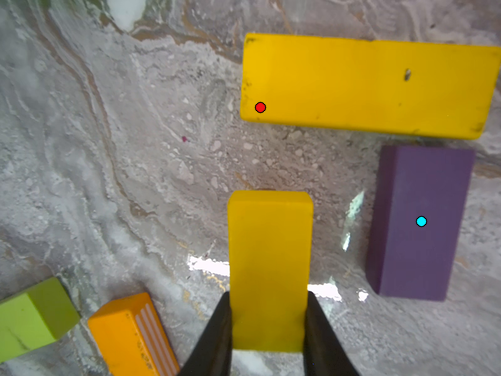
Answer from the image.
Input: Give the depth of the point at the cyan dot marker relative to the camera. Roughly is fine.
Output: Around 79mm
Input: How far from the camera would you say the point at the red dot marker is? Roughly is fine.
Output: Around 82mm
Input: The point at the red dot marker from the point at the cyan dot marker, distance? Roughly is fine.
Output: Around 76mm
